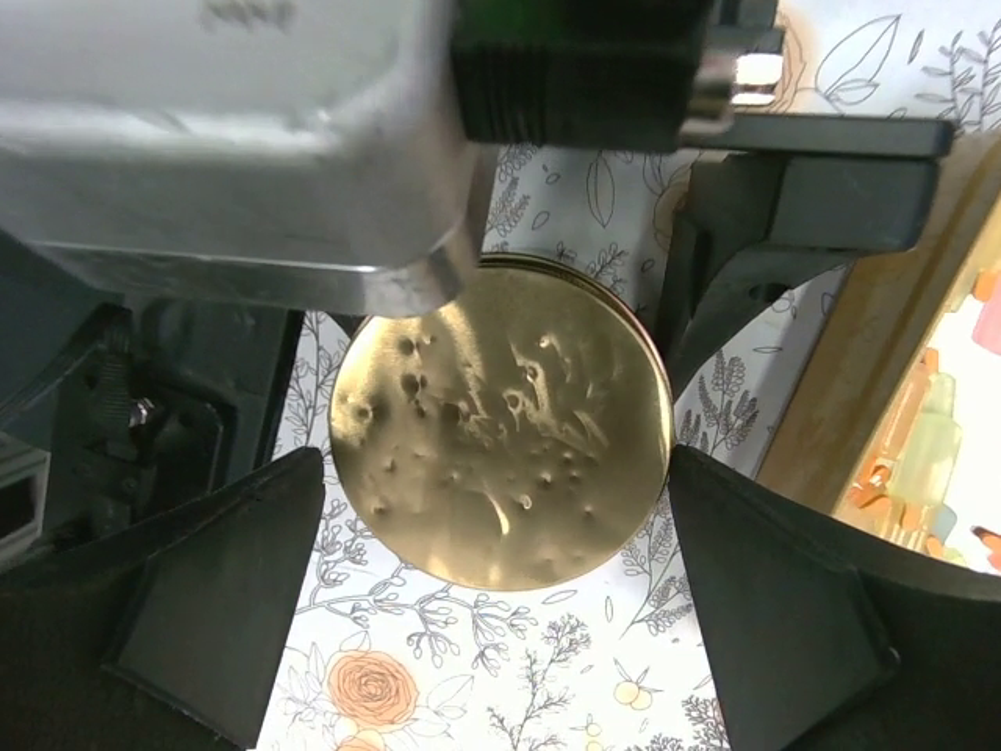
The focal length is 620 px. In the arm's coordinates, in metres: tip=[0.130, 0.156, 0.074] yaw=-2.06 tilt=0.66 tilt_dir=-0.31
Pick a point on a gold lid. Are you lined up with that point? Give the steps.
Gold lid: at (502, 431)
Where the gripper would land if it went straight down: (495, 461)
Error right in the image ≈ 0.003 m
Error up in the image ≈ 0.009 m
Image right, in the arm's axes = (cos(yaw), sin(yaw)) = (cos(-2.06), sin(-2.06)) = (-0.470, -0.883)
Image up, in the arm's axes = (-sin(yaw), cos(yaw)) = (0.883, -0.470)
Move = error right × image right + error up × image up = 0.003 × (-0.470, -0.883) + 0.009 × (0.883, -0.470) = (0.007, -0.007) m
Target = tip + move = (0.130, 0.156) + (0.007, -0.007) = (0.137, 0.149) m
Distance to move = √(0.007² + (-0.007)²) = 0.010 m
Lined up (within 0.02 m)? 0.010 < 0.02, so yes
